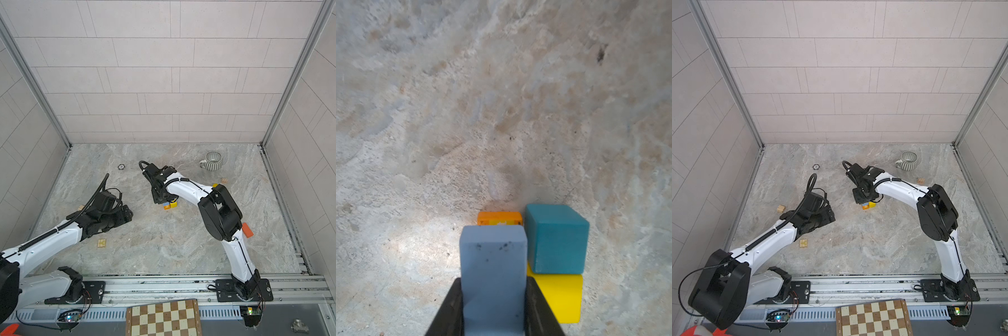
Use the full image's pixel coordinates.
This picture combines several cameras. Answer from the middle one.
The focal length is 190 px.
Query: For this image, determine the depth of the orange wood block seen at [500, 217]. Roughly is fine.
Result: 117 mm
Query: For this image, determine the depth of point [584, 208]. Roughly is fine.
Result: 133 mm
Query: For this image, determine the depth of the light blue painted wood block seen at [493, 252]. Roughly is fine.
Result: 79 mm
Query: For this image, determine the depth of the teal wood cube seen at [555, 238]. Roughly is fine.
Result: 102 mm
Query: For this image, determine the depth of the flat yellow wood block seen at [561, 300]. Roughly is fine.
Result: 107 mm
